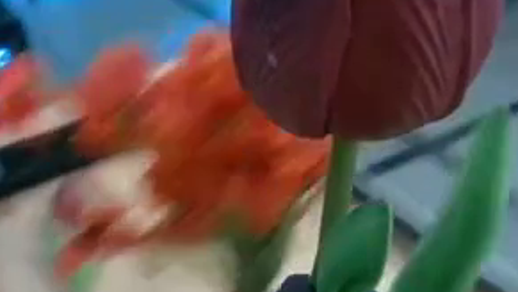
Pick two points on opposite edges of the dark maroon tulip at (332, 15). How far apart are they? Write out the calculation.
True size ≈ 4.2 cm
Edges: (234, 15), (501, 15)
Size in pixels = 501 - 234 = 267 px
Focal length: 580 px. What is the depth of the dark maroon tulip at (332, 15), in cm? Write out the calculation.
Depth = focal length * true size / size in pixels = 580 * 4.2 / 267 = 9.1 cm
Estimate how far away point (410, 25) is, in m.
0.09
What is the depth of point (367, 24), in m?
0.09
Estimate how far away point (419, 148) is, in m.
2.21
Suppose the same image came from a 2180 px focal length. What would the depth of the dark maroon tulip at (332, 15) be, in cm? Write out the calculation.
Depth = focal length * true size / size in pixels = 2180 * 4.2 / 267 = 34.3 cm
